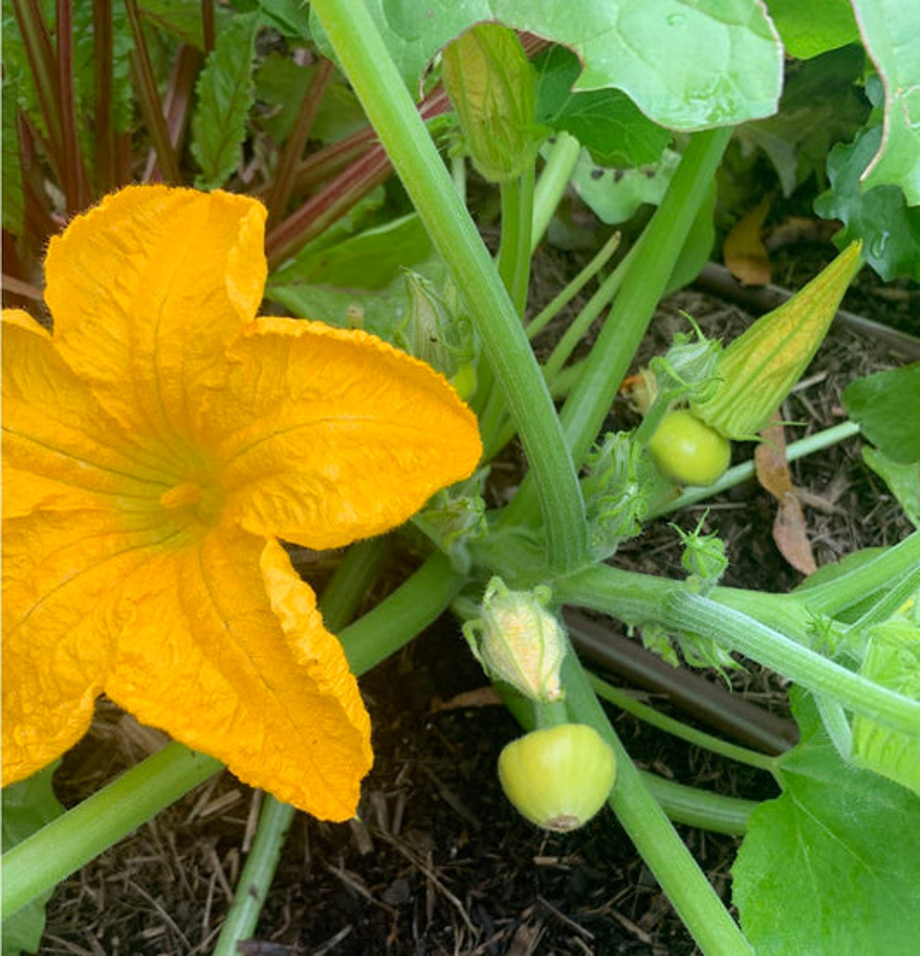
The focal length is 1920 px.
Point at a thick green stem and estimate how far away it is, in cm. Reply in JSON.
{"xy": [634, 304], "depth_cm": 71.7}
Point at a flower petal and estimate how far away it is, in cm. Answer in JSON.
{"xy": [244, 670], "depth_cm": 58.4}
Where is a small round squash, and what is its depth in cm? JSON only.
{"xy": [558, 775], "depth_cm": 62.4}
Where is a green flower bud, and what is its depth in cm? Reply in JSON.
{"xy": [775, 352], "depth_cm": 66.2}
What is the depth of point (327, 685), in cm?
55.8
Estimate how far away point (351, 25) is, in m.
0.544
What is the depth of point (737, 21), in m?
0.544
